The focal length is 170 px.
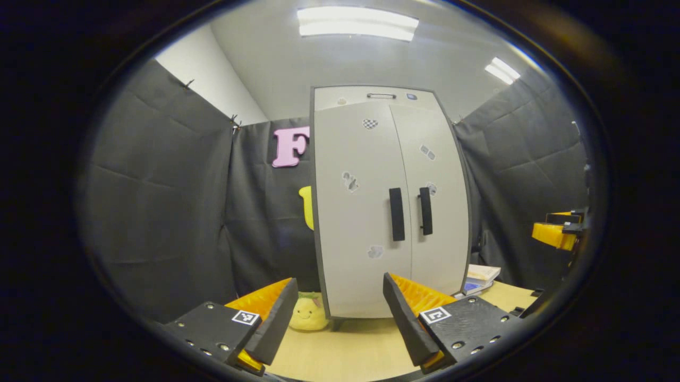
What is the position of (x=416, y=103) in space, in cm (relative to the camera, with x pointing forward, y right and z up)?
(54.6, 30.9, 41.8)

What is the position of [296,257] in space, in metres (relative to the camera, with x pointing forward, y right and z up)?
(0.988, -0.281, -0.456)

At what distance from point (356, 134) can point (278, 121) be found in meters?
1.004

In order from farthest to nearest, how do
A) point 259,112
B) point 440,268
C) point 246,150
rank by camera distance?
1. point 259,112
2. point 246,150
3. point 440,268

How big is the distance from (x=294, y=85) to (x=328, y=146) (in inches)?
100.38

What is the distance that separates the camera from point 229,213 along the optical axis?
0.951 meters

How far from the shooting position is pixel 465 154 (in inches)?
52.62

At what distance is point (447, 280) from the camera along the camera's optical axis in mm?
445

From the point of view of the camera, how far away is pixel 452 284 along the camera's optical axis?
17.36 inches

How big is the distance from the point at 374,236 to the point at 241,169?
1.052 meters

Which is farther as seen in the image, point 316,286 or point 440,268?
point 316,286

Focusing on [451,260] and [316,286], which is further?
[316,286]

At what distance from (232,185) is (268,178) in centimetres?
27.4

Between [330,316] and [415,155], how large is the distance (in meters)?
0.696

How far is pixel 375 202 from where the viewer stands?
490mm

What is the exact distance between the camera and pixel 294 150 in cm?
116.7

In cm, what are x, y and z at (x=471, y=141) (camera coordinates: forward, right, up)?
(124.9, 131.1, 59.8)

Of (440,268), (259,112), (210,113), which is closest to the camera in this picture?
(440,268)

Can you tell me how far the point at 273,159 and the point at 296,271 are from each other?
0.890 metres

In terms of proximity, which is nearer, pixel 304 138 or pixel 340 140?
pixel 340 140

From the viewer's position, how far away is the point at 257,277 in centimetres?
90.1

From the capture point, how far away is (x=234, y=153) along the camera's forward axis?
1.080m

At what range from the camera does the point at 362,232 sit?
1.575 ft
